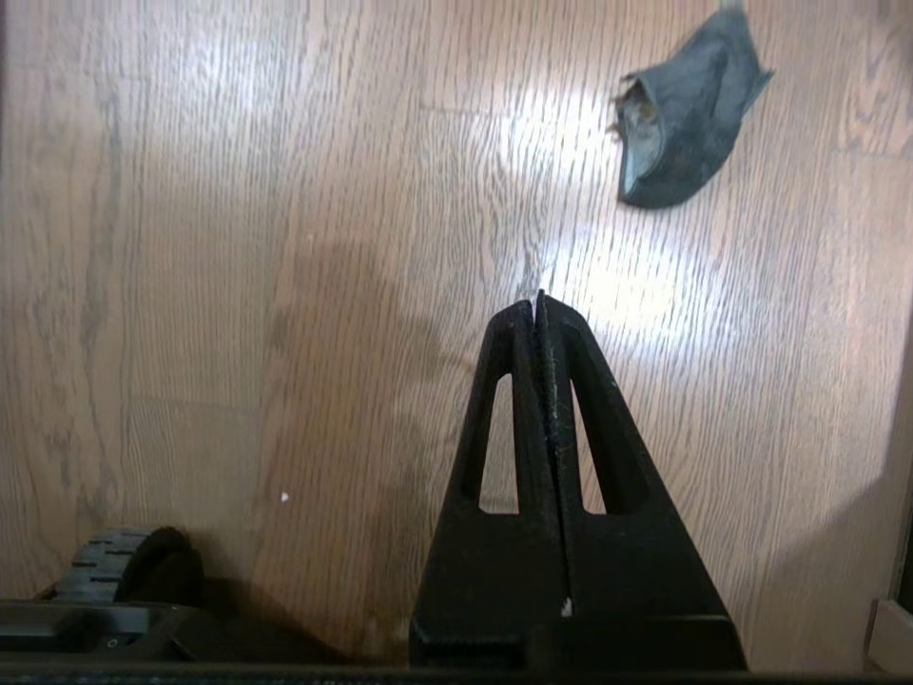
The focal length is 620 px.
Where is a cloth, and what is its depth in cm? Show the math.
Position in the image: (685, 110)
Edges: (654, 65), (724, 163)
Apparent size = sqrt((724 - 654)^2 + (163 - 65)^2) = 120 px
Physical size ≈ 10.2 cm
Distance from the camera = focal length * physical size / apparent size = 620 * 10.2 / 120 = 52.7 cm
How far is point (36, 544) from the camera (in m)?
0.611
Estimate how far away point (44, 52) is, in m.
0.570
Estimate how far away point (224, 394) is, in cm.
59.2
